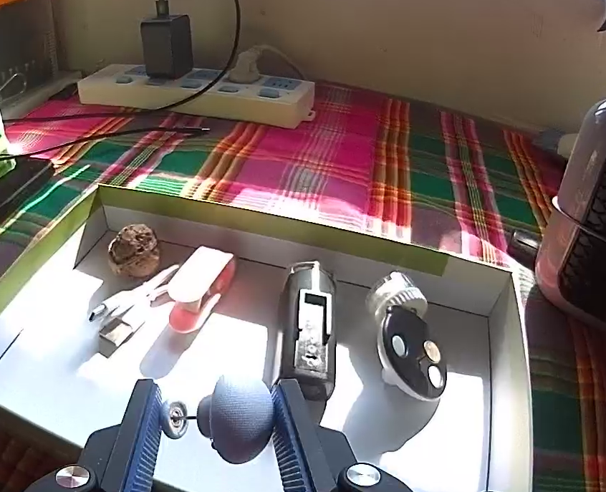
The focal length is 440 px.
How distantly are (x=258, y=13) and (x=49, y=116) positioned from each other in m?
0.270

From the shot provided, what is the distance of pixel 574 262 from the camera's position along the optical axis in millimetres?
221

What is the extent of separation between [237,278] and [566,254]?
0.191 meters

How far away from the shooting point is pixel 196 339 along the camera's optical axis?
204 mm

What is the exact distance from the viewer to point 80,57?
544 mm

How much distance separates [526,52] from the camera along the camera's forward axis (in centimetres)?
42.1

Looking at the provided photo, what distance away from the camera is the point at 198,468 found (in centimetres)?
15.5

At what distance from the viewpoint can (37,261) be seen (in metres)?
0.199

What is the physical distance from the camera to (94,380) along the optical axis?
17.8 centimetres

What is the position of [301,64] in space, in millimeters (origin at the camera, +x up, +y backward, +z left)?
(218, -502, -5)

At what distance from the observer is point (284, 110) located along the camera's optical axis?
38.9 centimetres

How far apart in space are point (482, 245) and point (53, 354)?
268 millimetres

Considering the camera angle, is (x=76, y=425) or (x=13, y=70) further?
(x=13, y=70)

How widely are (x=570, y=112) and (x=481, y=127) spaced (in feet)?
0.402

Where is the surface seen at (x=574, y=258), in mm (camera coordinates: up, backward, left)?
(-4, -220, -158)

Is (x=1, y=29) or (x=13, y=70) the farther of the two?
(x=13, y=70)

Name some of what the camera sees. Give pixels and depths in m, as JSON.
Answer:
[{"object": "small grey dome-shaped knob", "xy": [241, 421], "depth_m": 0.100}]

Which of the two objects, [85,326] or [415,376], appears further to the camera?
[85,326]
